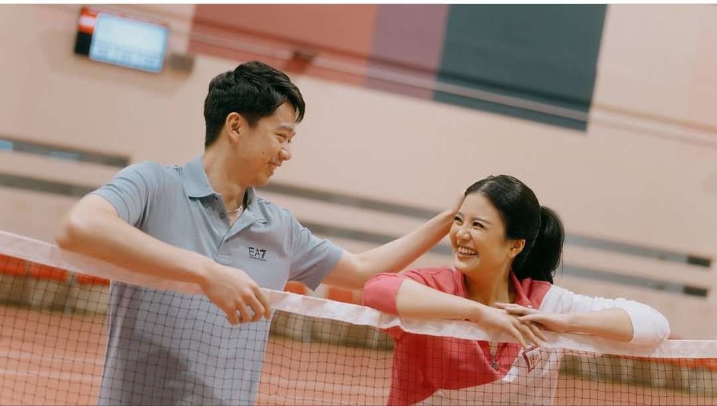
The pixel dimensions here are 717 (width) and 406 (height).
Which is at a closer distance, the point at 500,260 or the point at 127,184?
the point at 127,184

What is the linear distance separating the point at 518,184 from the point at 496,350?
1.96 ft

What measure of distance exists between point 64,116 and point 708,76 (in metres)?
7.26

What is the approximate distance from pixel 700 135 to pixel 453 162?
304 cm

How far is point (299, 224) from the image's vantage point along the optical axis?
2760 mm

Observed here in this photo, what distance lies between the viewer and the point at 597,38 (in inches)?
335

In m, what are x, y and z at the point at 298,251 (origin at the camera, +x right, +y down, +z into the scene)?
(-0.22, 0.18, 2.73)

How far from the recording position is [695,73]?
8656mm

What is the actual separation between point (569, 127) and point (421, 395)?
6.60 metres

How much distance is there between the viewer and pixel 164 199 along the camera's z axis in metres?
2.26

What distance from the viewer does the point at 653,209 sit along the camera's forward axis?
8.62 meters

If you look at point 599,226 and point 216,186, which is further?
point 599,226

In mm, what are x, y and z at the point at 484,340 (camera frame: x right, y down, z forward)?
(422, 460, 2439)

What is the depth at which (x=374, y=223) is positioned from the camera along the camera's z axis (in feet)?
26.3

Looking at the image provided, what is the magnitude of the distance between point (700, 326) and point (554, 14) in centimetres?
405

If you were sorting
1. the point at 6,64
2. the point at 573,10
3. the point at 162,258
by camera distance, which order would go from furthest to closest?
the point at 573,10, the point at 6,64, the point at 162,258

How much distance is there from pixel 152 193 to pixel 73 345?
3807 millimetres

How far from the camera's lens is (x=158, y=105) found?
7.50 metres

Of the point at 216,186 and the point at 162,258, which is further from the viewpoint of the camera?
the point at 216,186

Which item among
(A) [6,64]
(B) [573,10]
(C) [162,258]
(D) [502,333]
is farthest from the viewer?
(B) [573,10]

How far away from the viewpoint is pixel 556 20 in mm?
8422

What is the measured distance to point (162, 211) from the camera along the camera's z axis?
2.25 meters

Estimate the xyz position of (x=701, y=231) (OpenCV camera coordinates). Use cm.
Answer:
(408, 34, 869)
